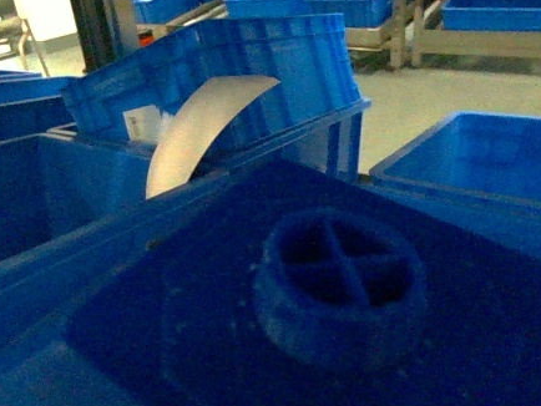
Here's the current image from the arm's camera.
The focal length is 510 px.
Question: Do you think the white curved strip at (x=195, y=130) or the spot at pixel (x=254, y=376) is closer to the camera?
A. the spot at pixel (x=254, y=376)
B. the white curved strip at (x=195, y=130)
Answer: A. the spot at pixel (x=254, y=376)

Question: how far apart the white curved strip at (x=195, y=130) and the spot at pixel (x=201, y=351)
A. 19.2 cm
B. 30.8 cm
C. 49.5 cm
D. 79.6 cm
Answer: C. 49.5 cm

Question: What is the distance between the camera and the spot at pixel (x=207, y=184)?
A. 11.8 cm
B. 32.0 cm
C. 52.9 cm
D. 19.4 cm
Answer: C. 52.9 cm

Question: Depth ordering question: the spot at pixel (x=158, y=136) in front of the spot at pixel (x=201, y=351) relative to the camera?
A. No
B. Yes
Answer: A. No

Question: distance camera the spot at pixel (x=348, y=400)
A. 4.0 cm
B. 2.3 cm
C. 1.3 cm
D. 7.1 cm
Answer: D. 7.1 cm

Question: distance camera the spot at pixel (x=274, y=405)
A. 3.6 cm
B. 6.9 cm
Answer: B. 6.9 cm

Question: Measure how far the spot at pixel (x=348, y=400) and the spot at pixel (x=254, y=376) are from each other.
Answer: 1.3 cm

